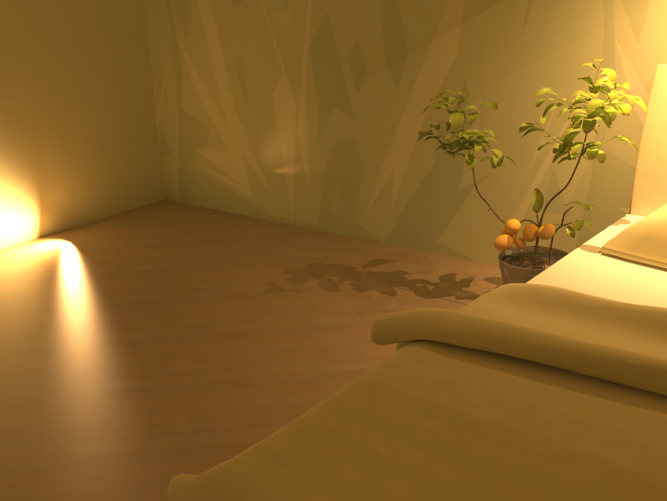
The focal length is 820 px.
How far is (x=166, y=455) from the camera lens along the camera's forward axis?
2308mm

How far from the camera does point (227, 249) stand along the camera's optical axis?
158 inches

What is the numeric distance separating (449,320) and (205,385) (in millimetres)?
1061

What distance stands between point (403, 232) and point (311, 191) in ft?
1.88

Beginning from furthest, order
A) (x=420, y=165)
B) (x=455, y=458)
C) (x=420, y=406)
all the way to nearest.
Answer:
(x=420, y=165)
(x=420, y=406)
(x=455, y=458)

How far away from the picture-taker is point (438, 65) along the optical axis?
3572 mm

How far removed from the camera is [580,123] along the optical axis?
2829 millimetres

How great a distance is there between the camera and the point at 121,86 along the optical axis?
4.57 m

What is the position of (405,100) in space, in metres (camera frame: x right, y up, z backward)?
(0.32, 0.67, -3.72)

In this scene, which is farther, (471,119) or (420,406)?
(471,119)

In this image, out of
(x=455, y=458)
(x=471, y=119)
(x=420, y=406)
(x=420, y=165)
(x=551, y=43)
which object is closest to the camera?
(x=455, y=458)

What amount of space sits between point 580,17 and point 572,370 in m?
1.82

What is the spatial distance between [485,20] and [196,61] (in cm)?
174

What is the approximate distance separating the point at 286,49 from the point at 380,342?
7.83ft

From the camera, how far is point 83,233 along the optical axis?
172 inches

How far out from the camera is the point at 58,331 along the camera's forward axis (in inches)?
124

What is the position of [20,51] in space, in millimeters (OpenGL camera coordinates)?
(-1564, 991, -4046)

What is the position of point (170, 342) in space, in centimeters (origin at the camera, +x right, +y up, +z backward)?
(-60, -34, -302)

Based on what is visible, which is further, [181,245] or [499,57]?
[181,245]

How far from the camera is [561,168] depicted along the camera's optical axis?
3.36m

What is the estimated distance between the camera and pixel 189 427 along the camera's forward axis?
2447mm

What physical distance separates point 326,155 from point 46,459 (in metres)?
2.22

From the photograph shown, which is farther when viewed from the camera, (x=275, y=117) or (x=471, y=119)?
(x=275, y=117)
